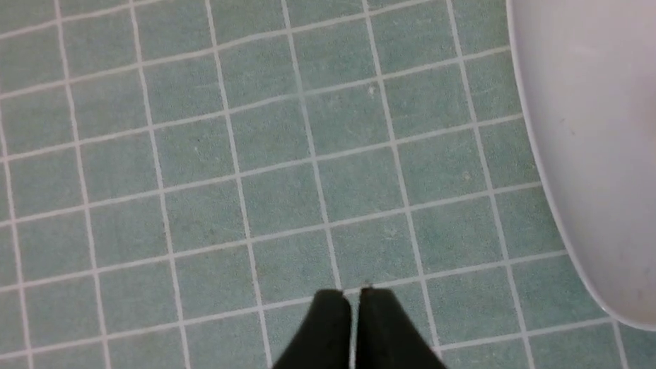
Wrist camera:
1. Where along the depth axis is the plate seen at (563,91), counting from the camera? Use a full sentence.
The photo places the plate seen at (563,91) at a depth of 34.9 centimeters.
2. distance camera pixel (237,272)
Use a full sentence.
The depth of pixel (237,272) is 36.8 centimeters.
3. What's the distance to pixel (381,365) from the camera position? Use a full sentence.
From the viewpoint of this photo, pixel (381,365) is 8.8 centimeters away.
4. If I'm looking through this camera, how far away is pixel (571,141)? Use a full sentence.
From the lens, pixel (571,141) is about 34.5 centimeters away.
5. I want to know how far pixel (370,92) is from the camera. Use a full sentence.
The distance between the lens and pixel (370,92) is 37.0 centimeters.
